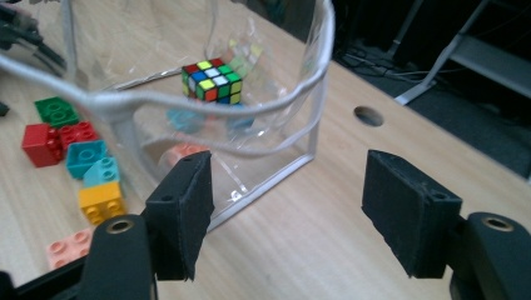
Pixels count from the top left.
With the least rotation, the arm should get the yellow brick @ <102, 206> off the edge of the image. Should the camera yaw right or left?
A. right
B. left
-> A
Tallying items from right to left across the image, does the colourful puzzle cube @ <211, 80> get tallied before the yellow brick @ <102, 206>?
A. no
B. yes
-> B
